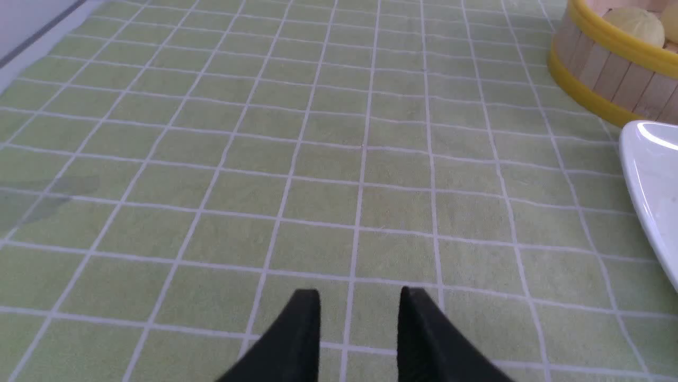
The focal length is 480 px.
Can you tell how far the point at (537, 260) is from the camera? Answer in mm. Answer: 282 millimetres
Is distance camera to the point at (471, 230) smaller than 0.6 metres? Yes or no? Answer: yes
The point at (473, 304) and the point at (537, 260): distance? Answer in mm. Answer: 55 millimetres
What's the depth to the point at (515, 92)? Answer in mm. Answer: 422 millimetres
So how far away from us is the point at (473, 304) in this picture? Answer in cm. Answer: 25.6 centimetres
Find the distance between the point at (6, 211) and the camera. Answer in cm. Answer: 28.2 centimetres
